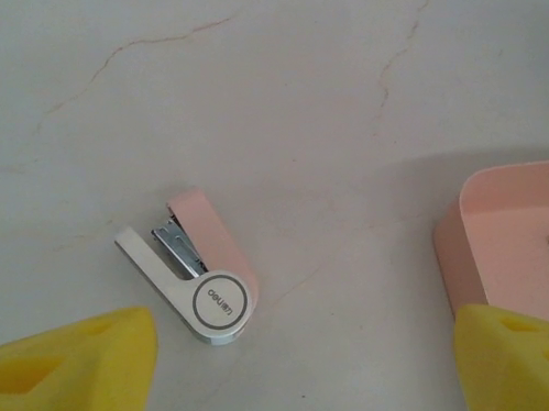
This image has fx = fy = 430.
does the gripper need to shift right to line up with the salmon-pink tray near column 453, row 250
Yes.
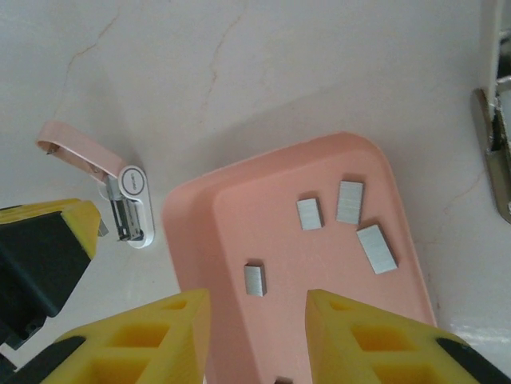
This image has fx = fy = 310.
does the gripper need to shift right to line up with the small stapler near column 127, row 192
No.
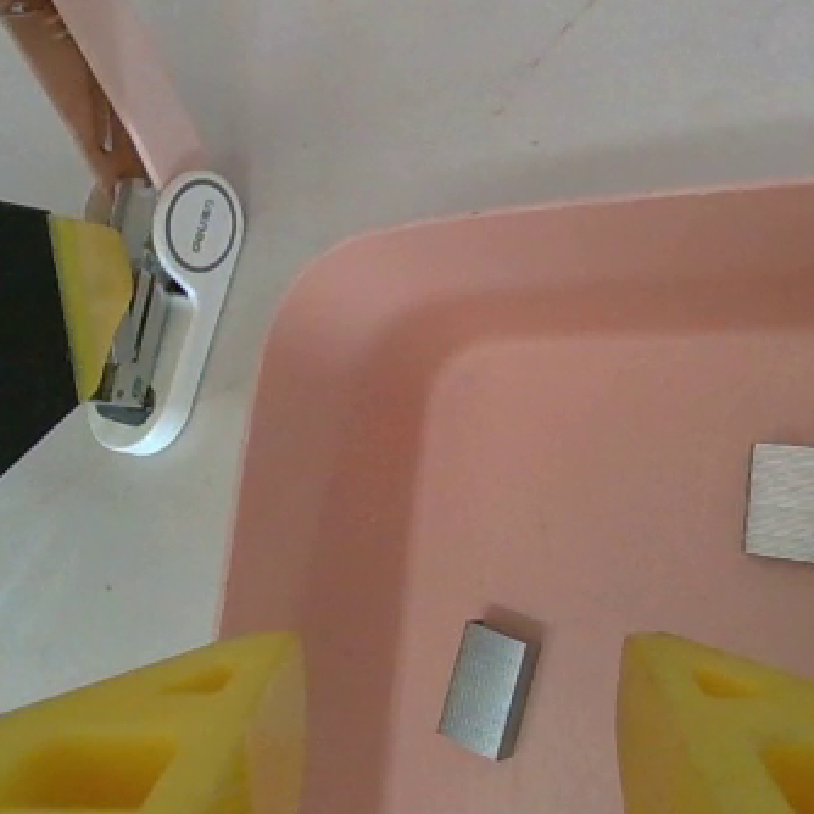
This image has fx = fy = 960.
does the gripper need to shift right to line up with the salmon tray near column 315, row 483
No.
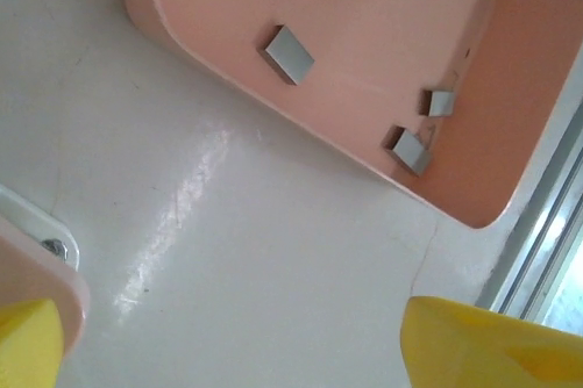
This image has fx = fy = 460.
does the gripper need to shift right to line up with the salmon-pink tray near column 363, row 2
Yes.
